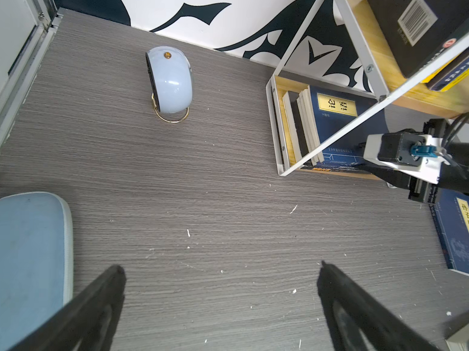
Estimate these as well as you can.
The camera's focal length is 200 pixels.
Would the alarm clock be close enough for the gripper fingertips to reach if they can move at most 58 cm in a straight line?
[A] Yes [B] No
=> [A]
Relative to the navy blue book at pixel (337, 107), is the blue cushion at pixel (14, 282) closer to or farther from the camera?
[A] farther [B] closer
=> [B]
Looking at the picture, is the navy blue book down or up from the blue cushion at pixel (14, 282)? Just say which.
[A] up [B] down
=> [A]
